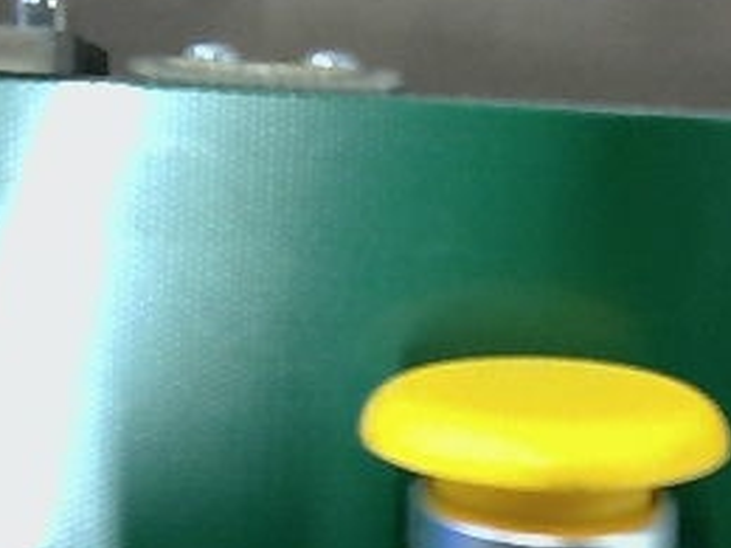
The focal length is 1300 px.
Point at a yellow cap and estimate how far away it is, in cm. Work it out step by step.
Position in the image: (529, 442)
Edges: (369, 446), (729, 446)
Size in the image = 729 - 369 = 360 px
Real size ≈ 4.0 cm
Depth = focal length · real size / size in the image = 1300 · 4.0 / 360 = 14.4 cm
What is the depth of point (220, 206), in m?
0.16
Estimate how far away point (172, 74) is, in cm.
18.3
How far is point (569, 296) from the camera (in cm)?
16.1
